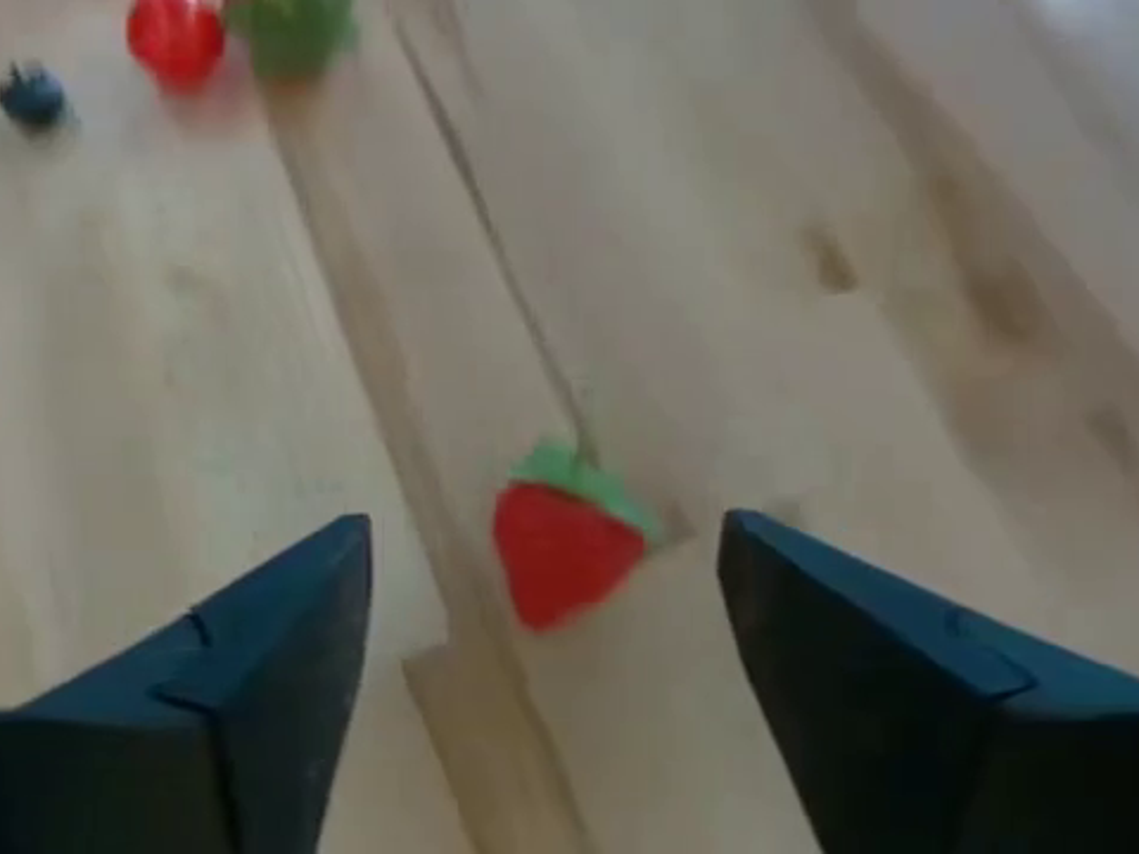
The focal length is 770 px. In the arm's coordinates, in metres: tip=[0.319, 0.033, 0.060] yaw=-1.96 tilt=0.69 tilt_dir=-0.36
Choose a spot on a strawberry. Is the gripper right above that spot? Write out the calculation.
Strawberry: pixel (563, 546)
Spot straight below the gripper: (540, 606)
Error right in the image ≈ 0.005 m
Error up in the image ≈ 0.013 m
Image right, in the arm's axes = (cos(yaw), sin(yaw)) = (cos(-1.96), sin(-1.96)) = (-0.379, -0.925)
Image up, in the arm's axes = (-sin(yaw), cos(yaw)) = (0.925, -0.379)
Move = error right * image right + error up * image up = 0.005 * (-0.379, -0.925) + 0.013 * (0.925, -0.379) = (0.010, -0.010) m
Target = tip + move = (0.319, 0.033) + (0.010, -0.010) = (0.329, 0.023) m
Distance to move = sqrt(0.010^2 + (-0.010)^2) = 0.014 m
Lined up (within 0.02 m)? 0.014 < 0.02, so yes
